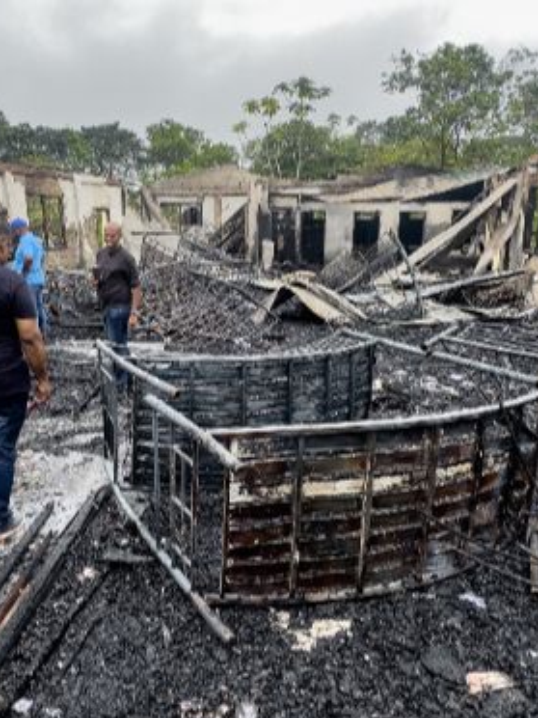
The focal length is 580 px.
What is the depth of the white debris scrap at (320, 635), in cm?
283.4
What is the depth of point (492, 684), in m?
2.547
